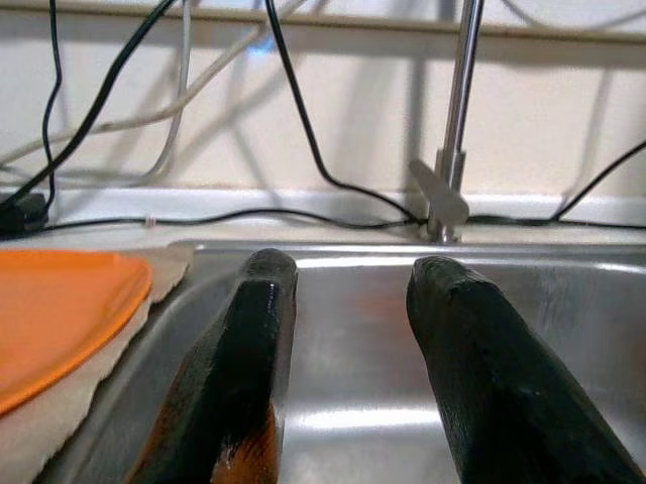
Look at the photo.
(1) How far away does the spot at (153, 338) sit from the point where this was shot in cm? Answer in JSON.
Solution: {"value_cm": 22.5}
(2) what's the real distance the spot at (506, 30) to the spot at (427, 99)
(Unit: cm) Answer in JSON.
Solution: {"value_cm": 9.4}
(3) Would you say the spot at (285, 191) sits under 20 centimetres away from the camera? Answer in JSON.
Solution: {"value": false}
(4) camera-to-spot at (542, 189) minus camera-to-spot at (506, 30) in cm? Answer in JSON.
Solution: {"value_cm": 8.3}
(5) Depth to the spot at (186, 168), please. (Unit: cm) Answer in JSON.
Solution: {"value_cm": 42.8}
